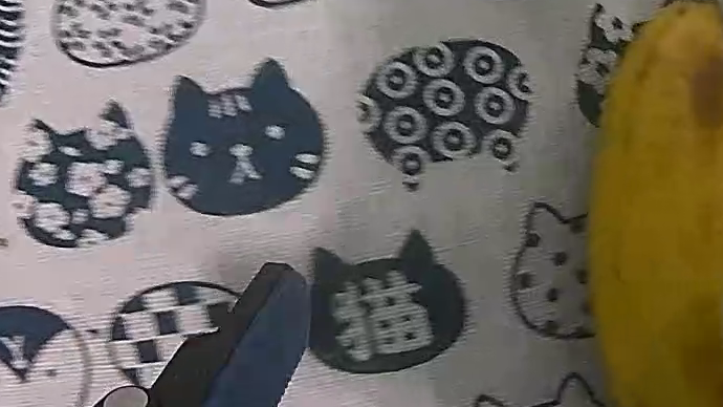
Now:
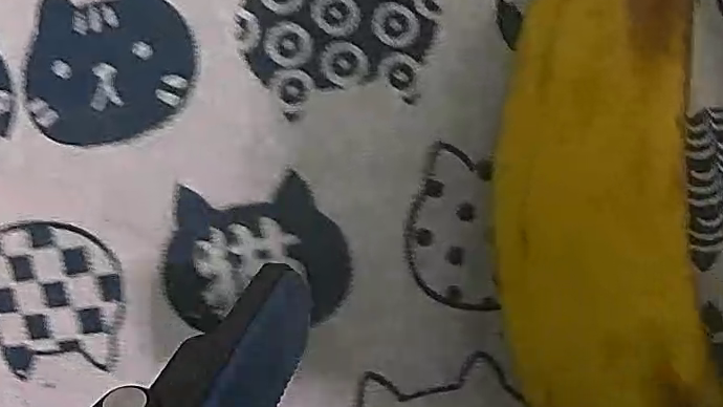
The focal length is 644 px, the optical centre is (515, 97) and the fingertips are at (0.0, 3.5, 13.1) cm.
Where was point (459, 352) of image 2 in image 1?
[557, 374]
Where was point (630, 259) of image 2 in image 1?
[697, 290]
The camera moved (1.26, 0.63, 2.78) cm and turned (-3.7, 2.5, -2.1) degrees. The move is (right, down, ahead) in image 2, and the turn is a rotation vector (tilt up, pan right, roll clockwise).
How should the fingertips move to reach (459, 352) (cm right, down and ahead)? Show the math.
In image 1: (557, 374)
Lens distortion: too large to triangulate
Depth by eye ≈ 12.4 cm
Right of the camera ≈ -1.1 cm
Down from the camera ≈ 5.2 cm
From the fingertips = (right, down, depth) − fingertips = (-1.1, 5.2, 12.4) − (0.0, 3.5, 13.1) = (-1.1, 1.7, -0.7) cm
If I closed now, would that point be between the fingertips? maybe
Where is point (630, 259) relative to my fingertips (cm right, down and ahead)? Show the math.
In image 1: (697, 290)
Lens distortion: too large to triangulate
Depth by eye ≈ 10.2 cm
Right of the camera = (x − centre x) × depth ÷ focal length = (630 − 515) × 10.2 ÷ 644 = 1.8 cm
Down from the camera = (y − centre y) × depth ÷ focal length = (259 − 97) × 10.2 ÷ 644 = 2.6 cm
From the fingertips = (right, down, depth) − fingertips = (1.8, 2.6, 10.2) − (0.0, 3.5, 13.1) = (1.8, -0.9, -2.9) cm
If I closed now, would that point be between the fingertips? maybe
